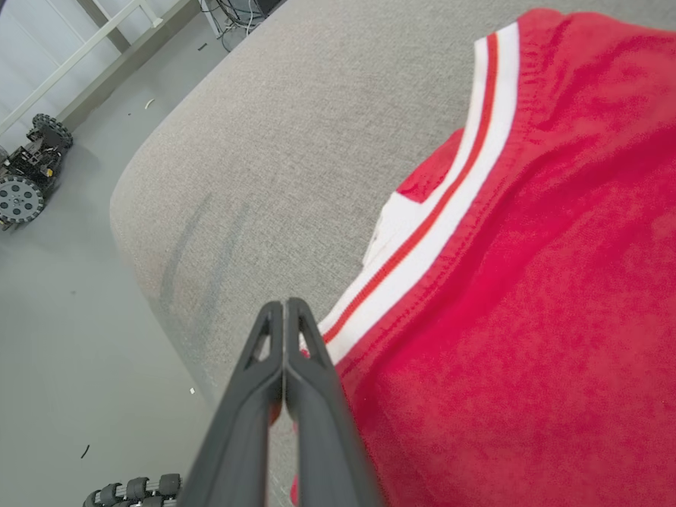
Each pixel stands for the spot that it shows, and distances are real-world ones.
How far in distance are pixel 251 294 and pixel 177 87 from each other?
65.76 inches

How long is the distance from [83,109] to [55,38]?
37.1 centimetres

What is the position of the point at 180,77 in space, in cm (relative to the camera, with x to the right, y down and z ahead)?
(-70.5, -80.2, 159.0)

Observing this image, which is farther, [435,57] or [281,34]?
[281,34]

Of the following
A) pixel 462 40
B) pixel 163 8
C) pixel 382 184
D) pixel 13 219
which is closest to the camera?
pixel 382 184

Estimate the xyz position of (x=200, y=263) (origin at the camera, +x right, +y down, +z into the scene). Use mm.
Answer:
(-92, 7, 243)

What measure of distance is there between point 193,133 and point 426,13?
225 mm

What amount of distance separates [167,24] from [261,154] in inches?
84.71

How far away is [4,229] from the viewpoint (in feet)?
4.777

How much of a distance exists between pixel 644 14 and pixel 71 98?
8.221 ft

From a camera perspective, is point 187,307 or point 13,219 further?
point 13,219

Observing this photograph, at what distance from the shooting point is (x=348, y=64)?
286mm

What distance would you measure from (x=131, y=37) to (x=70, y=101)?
0.511m

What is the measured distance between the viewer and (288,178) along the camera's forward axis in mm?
240

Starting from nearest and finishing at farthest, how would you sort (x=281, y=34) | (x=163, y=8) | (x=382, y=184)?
(x=382, y=184) < (x=281, y=34) < (x=163, y=8)

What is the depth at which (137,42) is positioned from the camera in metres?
1.871

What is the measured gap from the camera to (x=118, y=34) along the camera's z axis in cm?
182.9

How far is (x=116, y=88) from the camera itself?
6.339 ft

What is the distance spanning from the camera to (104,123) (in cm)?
172.2

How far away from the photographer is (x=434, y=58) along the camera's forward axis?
0.240 m

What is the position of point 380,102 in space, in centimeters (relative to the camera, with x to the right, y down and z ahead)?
(2.6, -9.4, 23.8)

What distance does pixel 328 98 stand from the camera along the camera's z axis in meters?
0.268

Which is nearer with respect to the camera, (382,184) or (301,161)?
(382,184)
